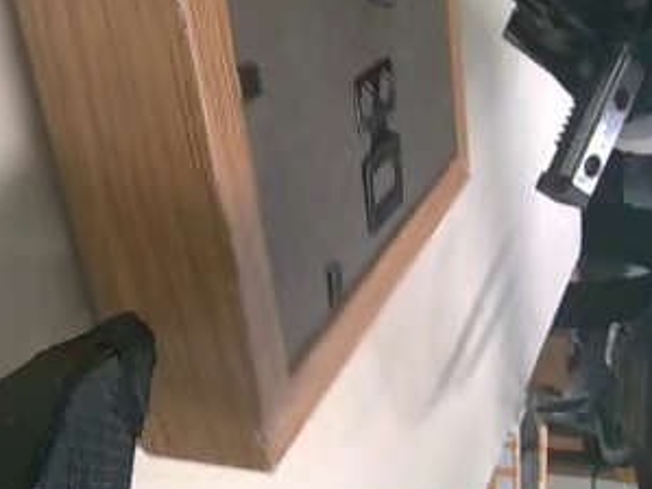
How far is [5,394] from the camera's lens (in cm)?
8.0

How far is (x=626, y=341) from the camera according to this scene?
0.10 m

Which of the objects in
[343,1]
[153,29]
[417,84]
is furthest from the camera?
[417,84]

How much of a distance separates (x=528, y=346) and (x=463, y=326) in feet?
0.44

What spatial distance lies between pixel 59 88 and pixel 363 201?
58 mm

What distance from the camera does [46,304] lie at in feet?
0.36

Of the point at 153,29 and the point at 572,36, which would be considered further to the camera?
the point at 572,36

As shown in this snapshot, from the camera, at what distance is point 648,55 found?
218mm

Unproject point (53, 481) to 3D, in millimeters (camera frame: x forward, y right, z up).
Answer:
(70, -22, -19)

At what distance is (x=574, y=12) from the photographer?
0.734ft

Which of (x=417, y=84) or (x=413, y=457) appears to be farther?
(x=413, y=457)

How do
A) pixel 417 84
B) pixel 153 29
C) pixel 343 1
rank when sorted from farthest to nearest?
pixel 417 84 > pixel 343 1 > pixel 153 29

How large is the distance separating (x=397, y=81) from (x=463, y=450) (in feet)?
0.72

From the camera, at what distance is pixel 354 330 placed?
14.0 cm

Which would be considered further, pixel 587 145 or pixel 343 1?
pixel 587 145

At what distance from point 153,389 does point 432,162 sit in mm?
87

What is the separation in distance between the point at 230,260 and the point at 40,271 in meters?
0.03

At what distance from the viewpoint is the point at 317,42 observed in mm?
121

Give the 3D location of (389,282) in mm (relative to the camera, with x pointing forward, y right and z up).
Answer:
(155, 11, -7)

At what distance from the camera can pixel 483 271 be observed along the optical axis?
353mm

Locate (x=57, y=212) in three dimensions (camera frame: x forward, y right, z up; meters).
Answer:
(0.110, -0.034, 0.004)

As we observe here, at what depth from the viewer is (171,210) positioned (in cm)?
9.8

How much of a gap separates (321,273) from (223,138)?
0.117ft
